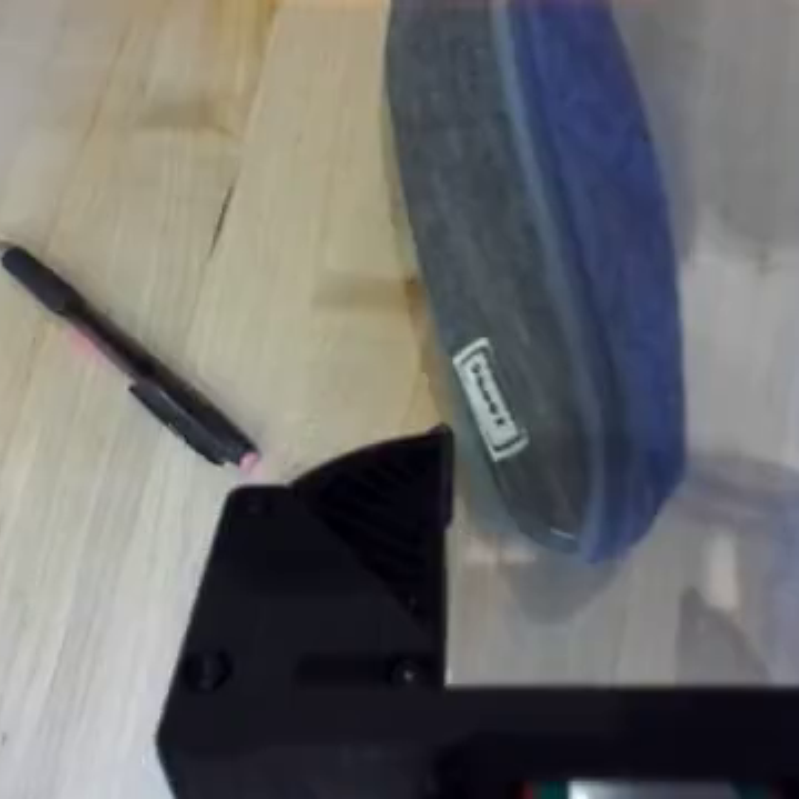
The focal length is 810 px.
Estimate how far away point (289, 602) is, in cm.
11.9
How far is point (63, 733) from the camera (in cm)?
28.8
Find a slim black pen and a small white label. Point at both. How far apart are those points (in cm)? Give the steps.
Slim black pen: at (174, 400), depth ≈ 30.2 cm
Small white label: at (502, 433), depth ≈ 24.1 cm
Gap across the image ≈ 12.0 cm
Depth gap = 30.2 - 24.1 = 6.1 cm
Straight-line distance = √(gap across the image² + depth gap²) = √(12.0² + 6.1²) = 13.5 cm
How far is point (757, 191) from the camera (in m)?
0.313
